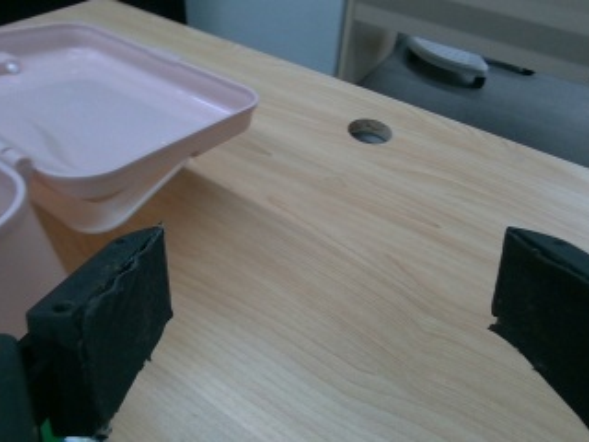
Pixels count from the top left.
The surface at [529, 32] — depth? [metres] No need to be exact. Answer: Approximately 1.23 m
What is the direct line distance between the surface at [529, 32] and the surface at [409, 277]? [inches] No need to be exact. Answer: Approximately 50 in
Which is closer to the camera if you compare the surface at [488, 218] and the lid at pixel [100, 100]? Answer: The lid at pixel [100, 100]
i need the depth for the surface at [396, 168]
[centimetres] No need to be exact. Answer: Approximately 41 cm
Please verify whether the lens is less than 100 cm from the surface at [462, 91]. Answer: Nope
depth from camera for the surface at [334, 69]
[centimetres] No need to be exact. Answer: Approximately 153 cm
